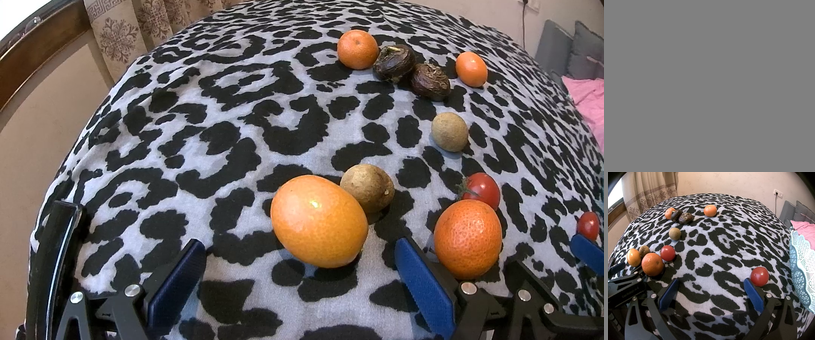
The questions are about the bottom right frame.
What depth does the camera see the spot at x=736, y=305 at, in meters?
0.088 meters
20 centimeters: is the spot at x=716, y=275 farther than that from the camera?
no
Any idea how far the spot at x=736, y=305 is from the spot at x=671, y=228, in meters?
0.222 meters
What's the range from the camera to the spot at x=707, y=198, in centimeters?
32.9 centimeters
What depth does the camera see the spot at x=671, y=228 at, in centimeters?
18.6 centimeters
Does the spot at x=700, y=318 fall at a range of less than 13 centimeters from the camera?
yes
